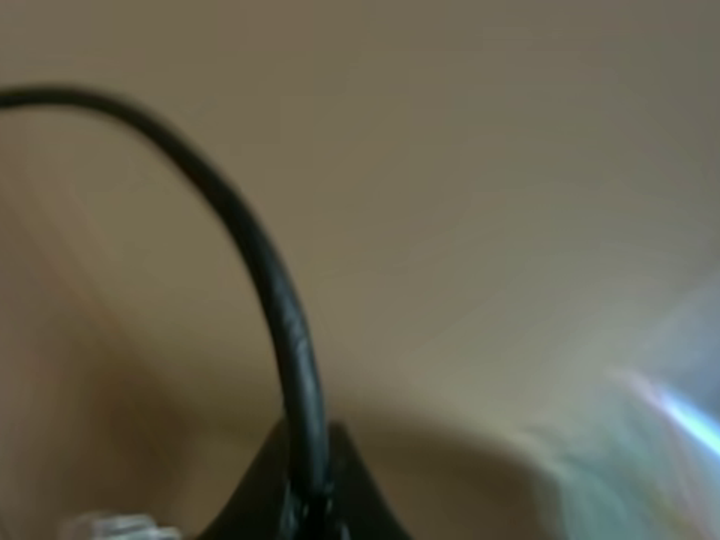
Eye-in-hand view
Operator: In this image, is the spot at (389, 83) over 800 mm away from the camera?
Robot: No.
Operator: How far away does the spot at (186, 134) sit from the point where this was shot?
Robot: Depth: 407 mm.
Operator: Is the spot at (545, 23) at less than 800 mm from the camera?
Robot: Yes.
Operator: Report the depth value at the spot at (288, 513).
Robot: Around 63 mm.
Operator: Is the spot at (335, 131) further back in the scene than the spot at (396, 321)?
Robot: No.
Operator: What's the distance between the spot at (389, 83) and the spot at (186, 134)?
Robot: Roughly 176 mm in a straight line.
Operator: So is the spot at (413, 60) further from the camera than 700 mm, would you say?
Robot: No.
